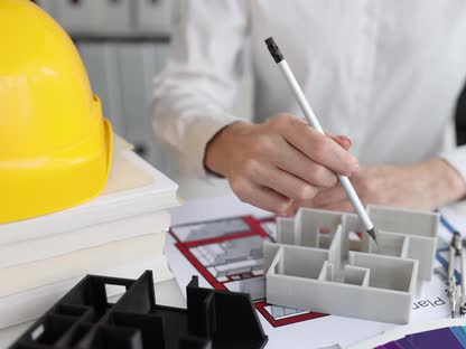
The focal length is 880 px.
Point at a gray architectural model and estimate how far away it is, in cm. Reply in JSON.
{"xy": [348, 264], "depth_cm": 68.6}
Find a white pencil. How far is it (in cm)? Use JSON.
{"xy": [319, 129], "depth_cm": 69.8}
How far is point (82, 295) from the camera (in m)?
0.611
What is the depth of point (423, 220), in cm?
74.3
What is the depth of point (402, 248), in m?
0.689
